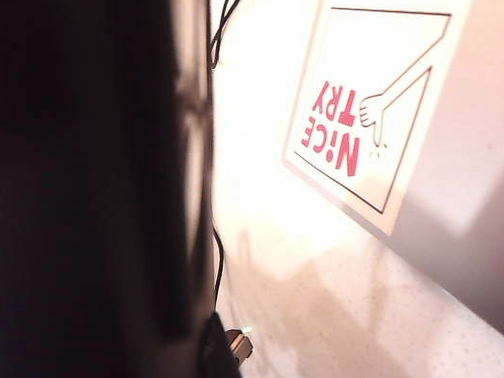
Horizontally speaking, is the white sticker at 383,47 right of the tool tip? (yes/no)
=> Yes.
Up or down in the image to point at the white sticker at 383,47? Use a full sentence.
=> In the camera picture, the jaws need to travel toward the white sticker at 383,47 by going up.
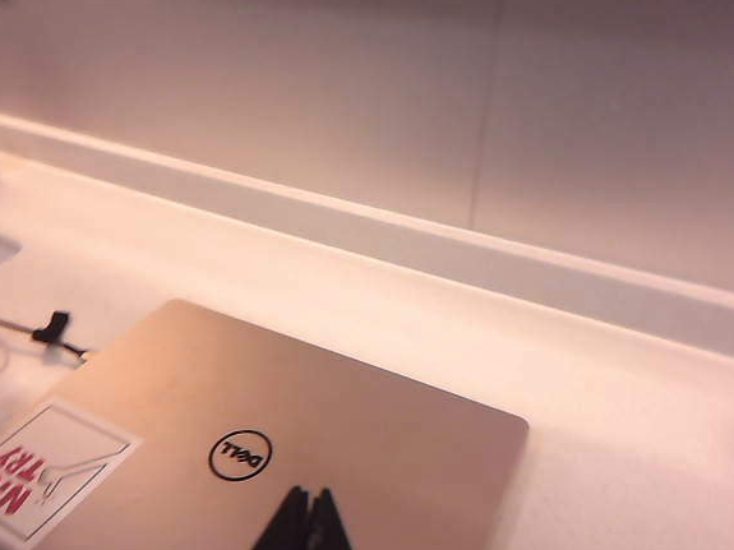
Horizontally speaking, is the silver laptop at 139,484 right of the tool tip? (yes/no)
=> No.
